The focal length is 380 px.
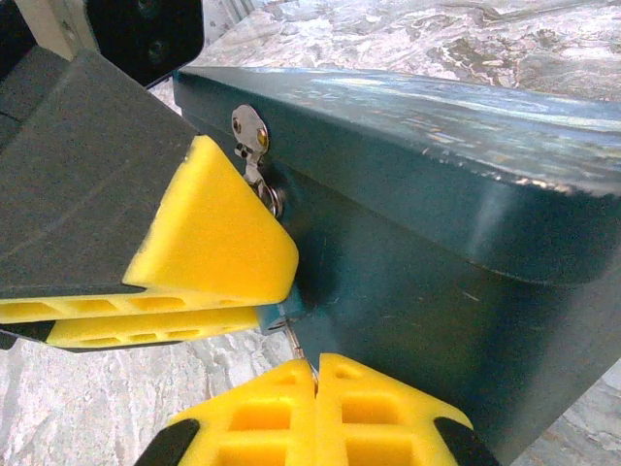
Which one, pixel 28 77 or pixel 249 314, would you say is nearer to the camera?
pixel 28 77

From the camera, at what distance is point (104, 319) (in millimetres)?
104

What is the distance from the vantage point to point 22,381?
27.1 centimetres

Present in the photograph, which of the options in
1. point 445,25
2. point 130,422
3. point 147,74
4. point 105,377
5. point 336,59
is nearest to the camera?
point 147,74

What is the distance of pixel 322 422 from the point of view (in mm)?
62

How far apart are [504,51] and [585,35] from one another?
53 millimetres

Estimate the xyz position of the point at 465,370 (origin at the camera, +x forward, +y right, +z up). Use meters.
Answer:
(0.071, 0.029, -0.026)

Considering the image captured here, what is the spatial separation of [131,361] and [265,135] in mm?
207

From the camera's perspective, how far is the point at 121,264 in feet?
0.216

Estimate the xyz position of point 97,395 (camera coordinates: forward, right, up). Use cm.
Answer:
(23.4, -13.4, -10.1)

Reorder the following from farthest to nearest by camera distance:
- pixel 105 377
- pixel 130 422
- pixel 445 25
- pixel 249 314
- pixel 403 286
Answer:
pixel 445 25 > pixel 105 377 > pixel 130 422 > pixel 249 314 > pixel 403 286

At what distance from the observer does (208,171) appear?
78mm

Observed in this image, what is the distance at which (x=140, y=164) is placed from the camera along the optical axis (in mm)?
74

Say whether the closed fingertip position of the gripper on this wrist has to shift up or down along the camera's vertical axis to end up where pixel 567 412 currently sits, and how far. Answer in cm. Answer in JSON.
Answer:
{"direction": "down", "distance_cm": 3.1}

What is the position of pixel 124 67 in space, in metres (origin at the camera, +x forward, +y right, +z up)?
(0.129, -0.065, 0.057)

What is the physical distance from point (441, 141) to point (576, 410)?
134mm

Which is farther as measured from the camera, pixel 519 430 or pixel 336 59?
pixel 336 59

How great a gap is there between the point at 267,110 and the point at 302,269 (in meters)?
0.045

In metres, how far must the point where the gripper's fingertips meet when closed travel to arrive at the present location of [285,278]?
0.025

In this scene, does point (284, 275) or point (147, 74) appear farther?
point (147, 74)

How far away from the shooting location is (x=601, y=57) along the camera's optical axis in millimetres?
254

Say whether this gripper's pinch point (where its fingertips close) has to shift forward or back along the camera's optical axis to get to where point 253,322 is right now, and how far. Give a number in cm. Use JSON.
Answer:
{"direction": "forward", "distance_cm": 2.0}

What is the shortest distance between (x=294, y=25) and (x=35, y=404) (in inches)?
21.43

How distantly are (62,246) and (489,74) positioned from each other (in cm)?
31.6

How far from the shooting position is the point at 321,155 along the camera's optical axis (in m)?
0.083

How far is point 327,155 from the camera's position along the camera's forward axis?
8.1 centimetres

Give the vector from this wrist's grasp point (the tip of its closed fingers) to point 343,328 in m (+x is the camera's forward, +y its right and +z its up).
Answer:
(0.010, 0.007, 0.009)
